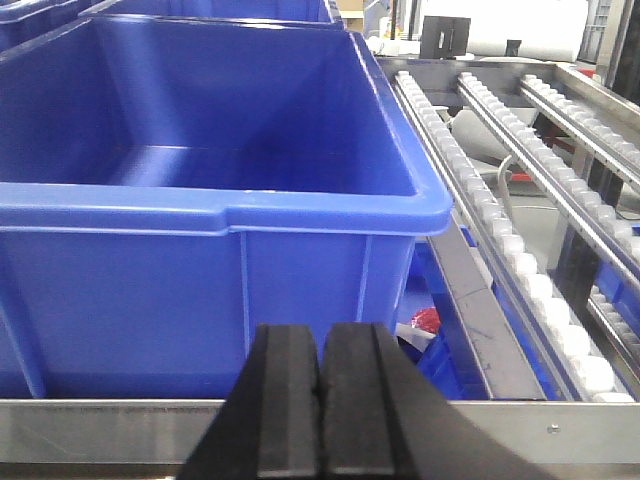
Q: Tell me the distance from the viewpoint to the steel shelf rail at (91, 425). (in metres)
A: Looking through the camera, the steel shelf rail at (91, 425) is about 0.325 metres away.
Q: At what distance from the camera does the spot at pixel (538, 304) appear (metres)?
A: From where the picture was taken, the spot at pixel (538, 304) is about 0.455 metres away.
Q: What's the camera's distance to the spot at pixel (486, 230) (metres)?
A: The range from the camera to the spot at pixel (486, 230) is 0.587 metres.
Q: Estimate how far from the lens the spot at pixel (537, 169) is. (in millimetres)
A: The range from the camera to the spot at pixel (537, 169) is 762 millimetres.
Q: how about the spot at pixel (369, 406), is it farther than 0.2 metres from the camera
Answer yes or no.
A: No
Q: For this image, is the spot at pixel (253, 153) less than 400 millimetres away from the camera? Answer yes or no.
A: No
